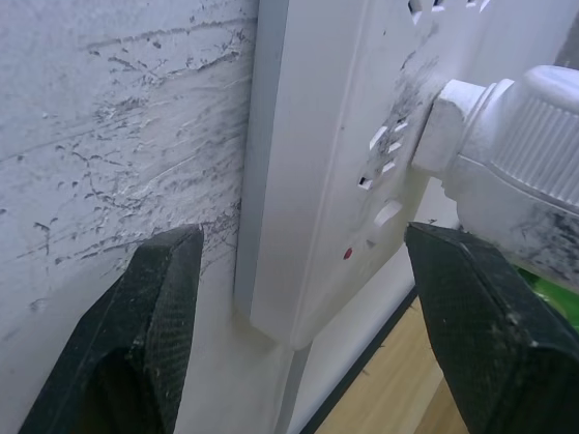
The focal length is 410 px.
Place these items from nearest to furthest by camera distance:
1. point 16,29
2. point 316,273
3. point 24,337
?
1. point 16,29
2. point 24,337
3. point 316,273

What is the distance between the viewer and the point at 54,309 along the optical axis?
8.5 cm

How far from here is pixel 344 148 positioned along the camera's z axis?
0.304 ft

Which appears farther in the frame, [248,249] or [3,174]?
[248,249]

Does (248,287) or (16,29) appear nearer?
(16,29)

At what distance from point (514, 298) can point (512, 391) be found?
1.4 centimetres

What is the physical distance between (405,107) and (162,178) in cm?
6.5

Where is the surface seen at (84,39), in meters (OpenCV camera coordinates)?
(-0.035, -0.030, 0.067)

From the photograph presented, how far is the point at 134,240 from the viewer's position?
9.5 centimetres

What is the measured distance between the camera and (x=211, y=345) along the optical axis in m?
0.12

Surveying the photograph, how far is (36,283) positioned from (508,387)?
0.09 m

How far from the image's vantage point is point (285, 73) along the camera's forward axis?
89 mm

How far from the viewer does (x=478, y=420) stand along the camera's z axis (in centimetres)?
6.9

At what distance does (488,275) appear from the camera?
0.232 feet

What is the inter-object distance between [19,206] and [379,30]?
75 mm

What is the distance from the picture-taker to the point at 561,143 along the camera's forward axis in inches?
3.78

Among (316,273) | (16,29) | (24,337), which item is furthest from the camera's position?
(316,273)

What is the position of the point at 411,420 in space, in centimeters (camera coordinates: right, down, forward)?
(8.9, 14.8, 30.4)

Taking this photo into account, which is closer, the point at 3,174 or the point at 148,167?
the point at 3,174

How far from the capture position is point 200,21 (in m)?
0.08

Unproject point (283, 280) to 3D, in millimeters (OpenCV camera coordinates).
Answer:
(-2, 18, 117)

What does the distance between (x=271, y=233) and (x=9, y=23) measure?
7.3 cm

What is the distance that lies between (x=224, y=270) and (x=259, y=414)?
0.10m
